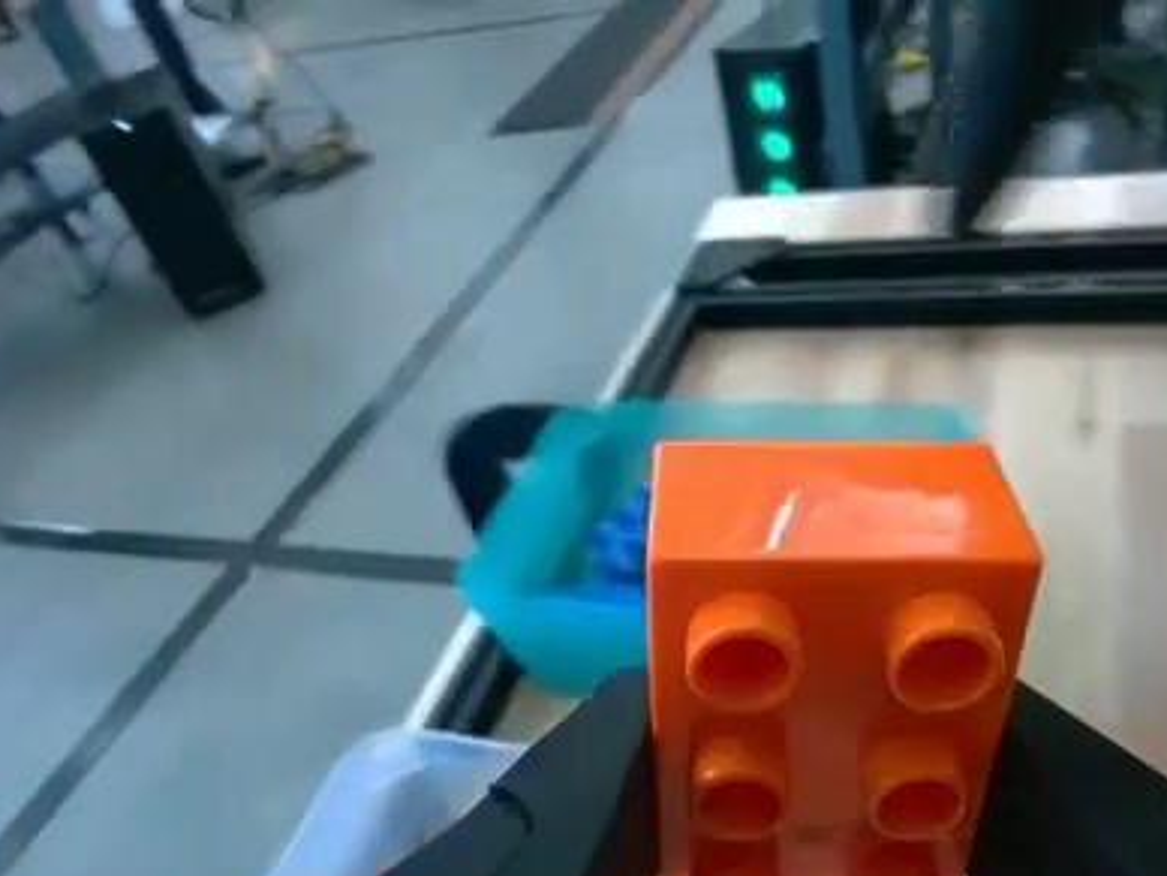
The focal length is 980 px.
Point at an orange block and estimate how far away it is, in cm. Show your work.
Pixel: (843, 555)
Opposite edges: (654, 736), (1000, 736)
Size in pixels = 1000 − 654 = 346 px
Actual size ≈ 3.0 cm
Distance from the camera = focal length × actual size ÷ size in pixels = 980 × 3.0 ÷ 346 = 8.5 cm
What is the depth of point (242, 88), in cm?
402.5
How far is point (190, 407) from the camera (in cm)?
251.8
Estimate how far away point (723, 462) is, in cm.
9.1
